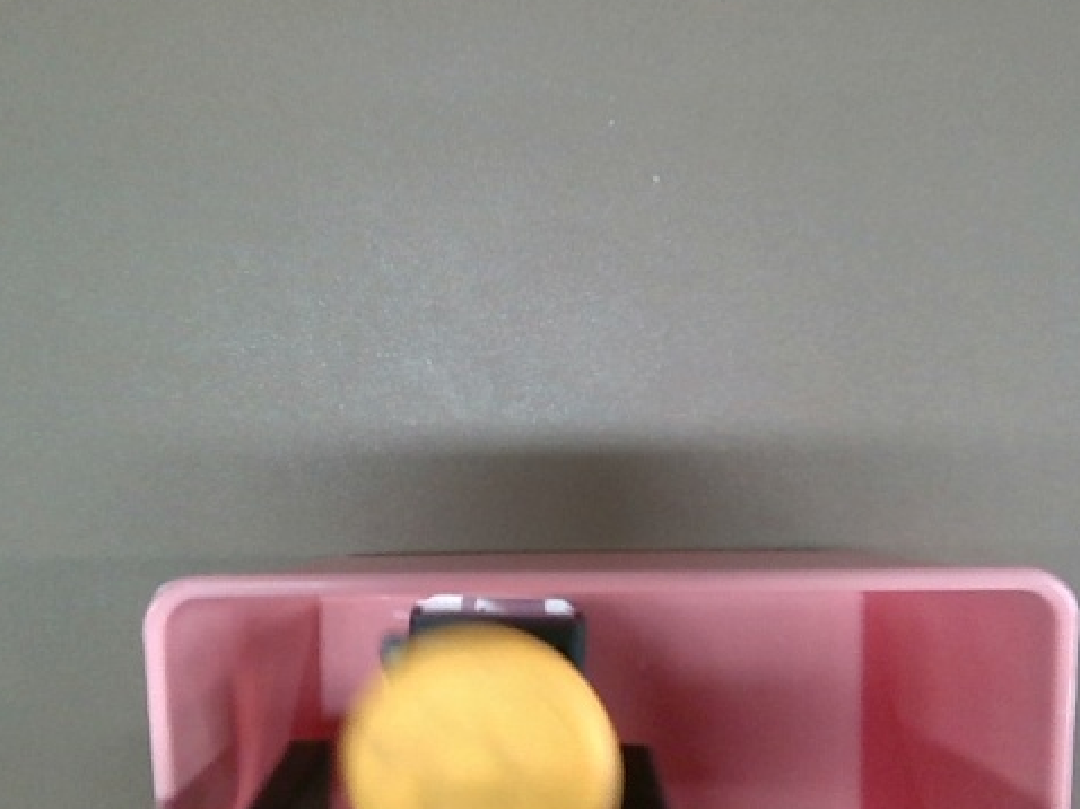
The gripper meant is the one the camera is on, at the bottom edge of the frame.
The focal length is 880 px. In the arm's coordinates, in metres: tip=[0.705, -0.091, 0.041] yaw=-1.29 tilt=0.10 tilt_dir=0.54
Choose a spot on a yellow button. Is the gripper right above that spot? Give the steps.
Yellow button: pixel (482, 755)
Spot straight below the gripper: (474, 794)
Error right in the picture ≈ 0.005 m
Error up in the picture ≈ 0.019 m
Picture right, in the arm's axes = (cos(yaw), sin(yaw)) = (cos(-1.29), sin(-1.29)) = (0.277, -0.961)
Picture up, in the arm's axes = (-sin(yaw), cos(yaw)) = (0.961, 0.277)
Move = error right · picture right + error up · picture up = 0.005 · (0.277, -0.961) + 0.019 · (0.961, 0.277) = (0.020, 0.000) m
Target = tip + move = (0.705, -0.091) + (0.020, 0.000) = (0.725, -0.091) m
Distance to move = √(0.020² + 0.000²) = 0.02000 m
Lined up (within 0.02 m)? 0.02000 ≥ 0.02, so no
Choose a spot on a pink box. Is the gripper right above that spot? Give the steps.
Pink box: pixel (934, 699)
Spot straight below the gripper: (474, 794)
Error right in the picture ≈ 0.091 m
Error up in the picture ≈ 0.013 m
Picture right, in the arm's axes = (cos(yaw), sin(yaw)) = (cos(-1.29), sin(-1.29)) = (0.277, -0.961)
Picture up, in the arm's axes = (-sin(yaw), cos(yaw)) = (0.961, 0.277)
Move = error right · picture right + error up · picture up = 0.091 · (0.277, -0.961) + 0.013 · (0.961, 0.277) = (0.038, -0.084) m
Target = tip + move = (0.705, -0.091) + (0.038, -0.084) = (0.743, -0.175) m
Distance to move = √(0.038² + (-0.084)²) = 0.092 m
Lined up (within 0.02 m)? 0.092 ≥ 0.02, so no
